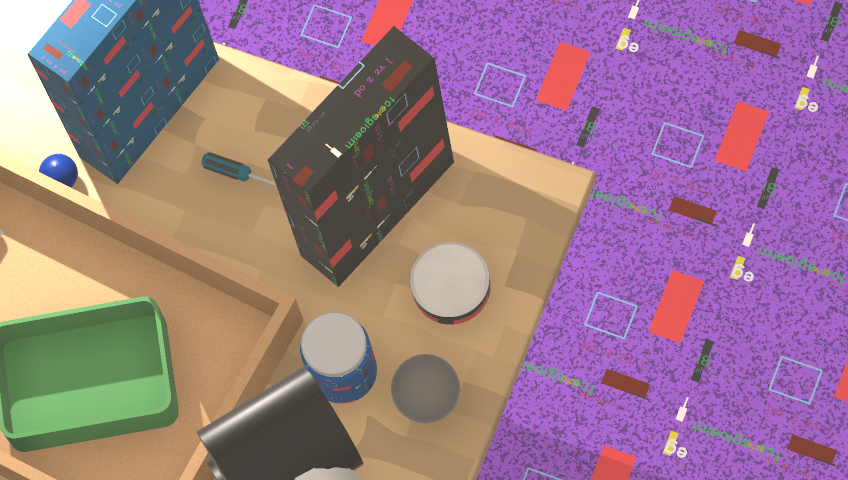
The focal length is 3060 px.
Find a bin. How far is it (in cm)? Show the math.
Pixel: (86, 374)
Opposite edges: (71, 309), (94, 439)
Span in pixels = √((94 − 71)² + (439 − 309)²) = 132 px
Real span ≈ 14.2 cm
Distance = focal length × real span / span in pixels = 3060 × 14.2 / 132 = 329.2 cm
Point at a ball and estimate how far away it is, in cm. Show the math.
Pixel: (60, 169)
Opposite edges: (44, 159), (77, 176)
Span in pixels = √((77 − 44)² + (176 − 159)²) = 37 px
Real span ≈ 4.0 cm
Distance = focal length × real span / span in pixels = 3060 × 4.0 / 37 = 330.8 cm
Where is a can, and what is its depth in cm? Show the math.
Pixel: (450, 283)
Opposite edges: (443, 243), (457, 323)
Span in pixels = √((457 − 443)² + (323 − 243)²) = 81 px
Real span ≈ 8.8 cm
Distance = focal length × real span / span in pixels = 3060 × 8.8 / 81 = 332.4 cm
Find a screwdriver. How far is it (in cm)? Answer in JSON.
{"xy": [230, 168], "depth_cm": 335.2}
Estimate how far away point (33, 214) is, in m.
3.369
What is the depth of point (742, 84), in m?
4.213
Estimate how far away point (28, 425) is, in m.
3.285
